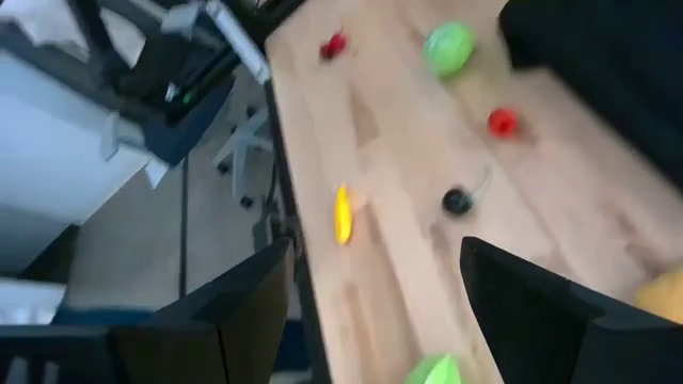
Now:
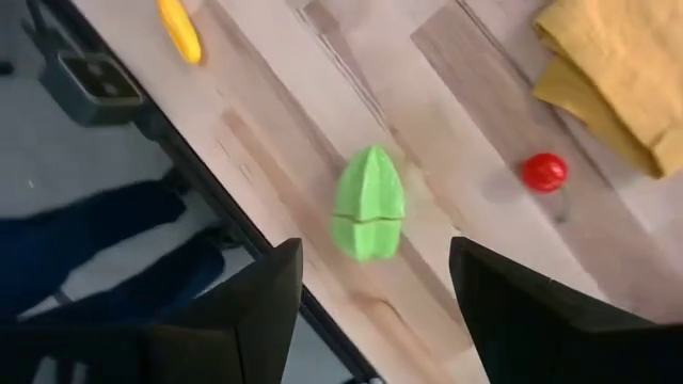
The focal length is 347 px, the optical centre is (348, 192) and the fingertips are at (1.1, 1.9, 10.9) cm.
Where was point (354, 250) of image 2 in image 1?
out of view
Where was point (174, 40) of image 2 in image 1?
[336, 223]
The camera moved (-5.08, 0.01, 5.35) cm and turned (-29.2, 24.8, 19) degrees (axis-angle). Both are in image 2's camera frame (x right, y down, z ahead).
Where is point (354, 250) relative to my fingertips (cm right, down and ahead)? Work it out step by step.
Match in image 1: out of view, so can't triangulate
Depth ≈ 22.9 cm
Right of the camera = (x - centre x) · depth / focal length = (354 - 348) · 22.9 / 347 = 0.4 cm
Down from the camera = (y - centre y) · depth / focal length = (250 - 192) · 22.9 / 347 = 3.8 cm
From the fingertips = (right, down, depth) - fingertips = (0.4, 3.8, 22.9) - (1.1, 1.9, 10.9) = (-0.7, 1.9, 12.0) cm
Would closing now pinch that exact spot? no
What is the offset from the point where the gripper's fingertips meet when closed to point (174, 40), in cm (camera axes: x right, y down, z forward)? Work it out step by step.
Match in image 1: (336, 223)
Lens distortion: small, but the parallax is too slight for a reliable depth
Depth ≈ 25.1 cm
Right of the camera ≈ -12.8 cm
Down from the camera ≈ -11.2 cm
From the fingertips = (right, down, depth) - fingertips = (-12.8, -11.2, 25.1) - (1.1, 1.9, 10.9) = (-13.9, -13.1, 14.2) cm
Would closing now pinch that exact spot? no
